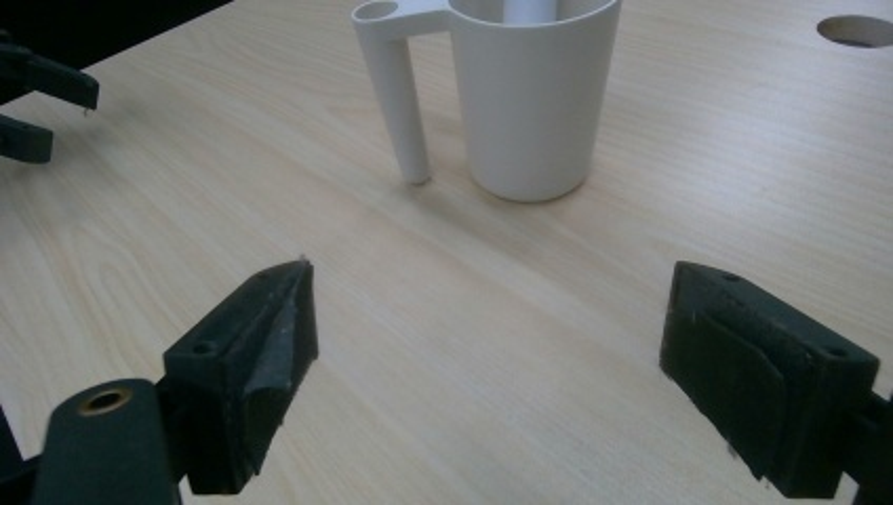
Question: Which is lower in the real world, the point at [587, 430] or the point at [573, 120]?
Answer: point at [587, 430]

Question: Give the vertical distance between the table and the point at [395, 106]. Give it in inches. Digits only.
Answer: 2.2

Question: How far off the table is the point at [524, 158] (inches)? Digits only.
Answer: 1.3

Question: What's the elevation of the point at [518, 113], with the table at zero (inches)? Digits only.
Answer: 2.3

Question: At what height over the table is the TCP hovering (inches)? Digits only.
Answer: 3.5

